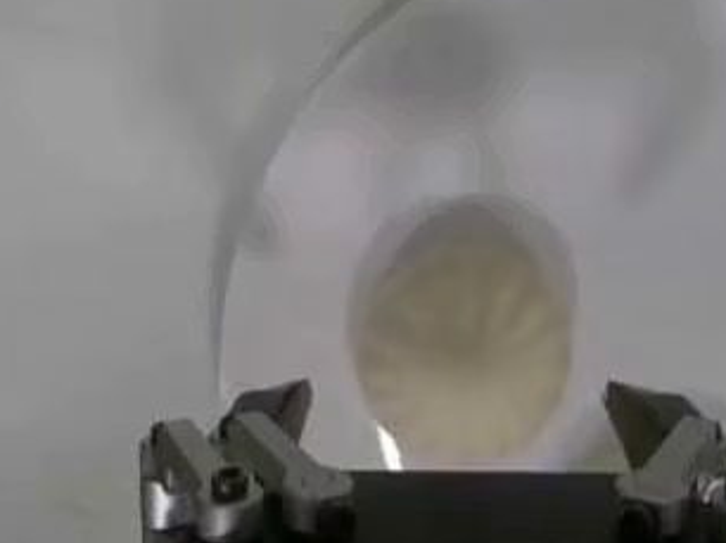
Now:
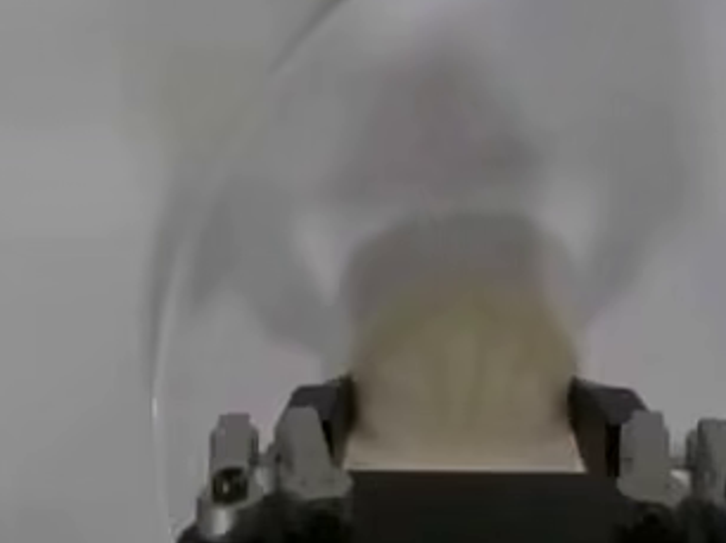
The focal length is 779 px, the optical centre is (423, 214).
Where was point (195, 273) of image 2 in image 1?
[264, 234]
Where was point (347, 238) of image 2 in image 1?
[385, 211]
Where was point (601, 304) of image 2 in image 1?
[589, 274]
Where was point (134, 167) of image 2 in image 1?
[214, 149]
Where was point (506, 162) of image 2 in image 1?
[515, 155]
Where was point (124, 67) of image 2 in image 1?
[210, 68]
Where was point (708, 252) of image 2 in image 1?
[678, 235]
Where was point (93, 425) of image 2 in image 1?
[173, 357]
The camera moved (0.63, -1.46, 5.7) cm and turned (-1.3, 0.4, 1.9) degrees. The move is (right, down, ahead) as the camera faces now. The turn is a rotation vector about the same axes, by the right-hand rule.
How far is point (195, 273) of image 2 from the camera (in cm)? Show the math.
Same point in image 1: (264, 234)
Lens distortion: small
With the camera's turn undone = (264, 234) rotated by (1.3, -0.4, -1.9) degrees = (259, 222)
Disparity in x = 259 − 195 = 64 px
Pixels from centre = 259 − 423 = -164 px
Depth = (focal length × move right − pixels from centre × move ahead) ÷ disparity = (779 × 0.63 − (-164) × 5.7) ÷ 64 = (490.77 − (-934.8)) ÷ 64 = 1425.57 ÷ 64 = 22.3 cm
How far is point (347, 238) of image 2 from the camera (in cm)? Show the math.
Same point in image 1: (385, 211)
Lens distortion: small
With the camera's turn undone = (385, 211) rotated by (1.3, -0.4, -1.9) degrees = (379, 195)
Disparity in y = 195 − 238 = -43 px
Pixels from centre = 195 − 214 = -19 px
Depth = (focal length × move down − pixels from centre × move ahead) ÷ disparity = (779 × (-1.46) − (-19) × 5.7) ÷ (-43) = (-1137.34 − (-108.3)) ÷ (-43) = -1029.04 ÷ (-43) = 23.9 cm
